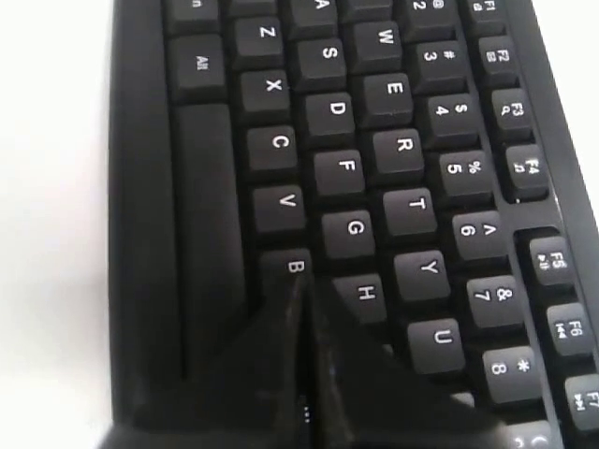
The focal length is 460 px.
In the direction the gripper is pointing, how far off is the keyboard at pixel (x=372, y=145), in millimetres? Approx. 37 mm.
For the next grasp on the keyboard at pixel (x=372, y=145), shift left or shift right? Pretty sure it's right.
